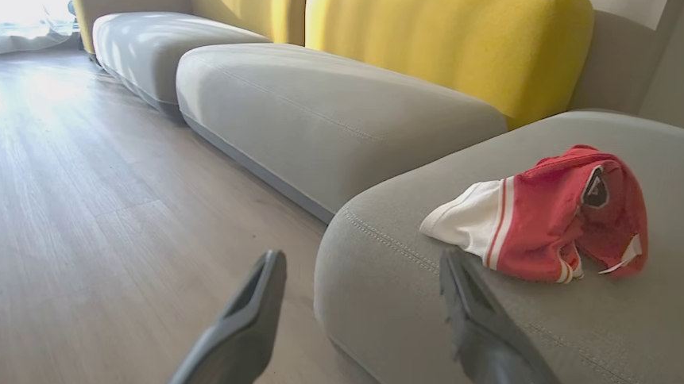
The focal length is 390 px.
The distance from the camera to the matching grey seat @ (662, 352) is 337 mm.
Out of the spot at (595, 62) and the spot at (180, 289), the one further from the camera is the spot at (595, 62).
The z-distance from the camera to the wood-look floor @ (26, 243) is 1008 mm.
From the camera's viewpoint, the closer of the long sofa @ (312, 108) and the spot at (284, 50) is the long sofa @ (312, 108).
The range from the camera to the spot at (451, 150) is 945 mm.
Relative to the spot at (604, 301), the spot at (326, 274) is further back by 219 mm.
